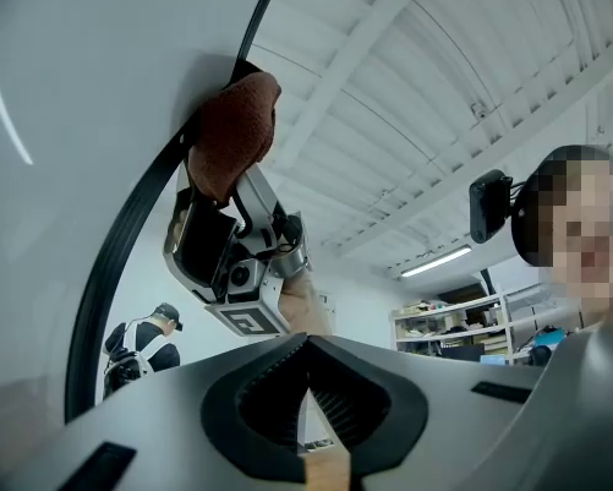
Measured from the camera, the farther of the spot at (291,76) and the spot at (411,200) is the spot at (411,200).
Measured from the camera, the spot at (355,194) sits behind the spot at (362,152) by 0.47 meters.
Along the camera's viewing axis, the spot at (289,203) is 2.08 meters out.
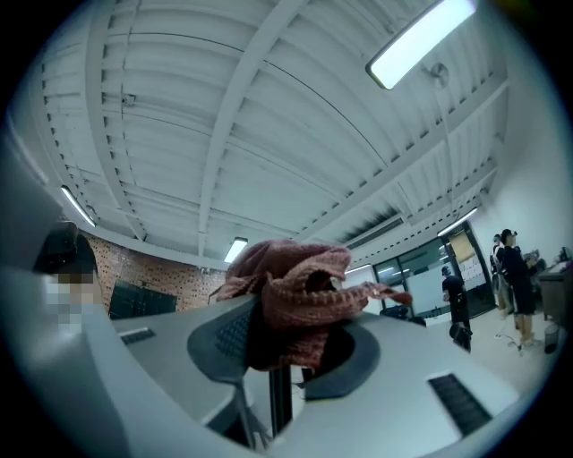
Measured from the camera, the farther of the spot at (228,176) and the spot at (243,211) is the spot at (243,211).
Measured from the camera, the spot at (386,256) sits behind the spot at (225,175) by 2.40 meters.
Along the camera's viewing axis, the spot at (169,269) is 2.30 meters out.
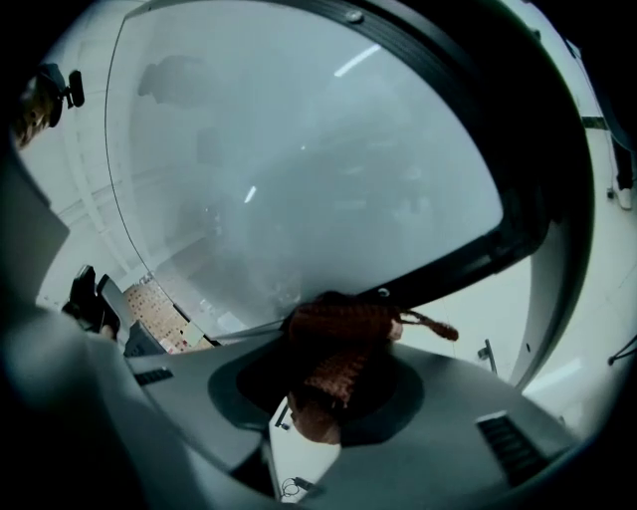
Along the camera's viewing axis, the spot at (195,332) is 0.63 meters out.
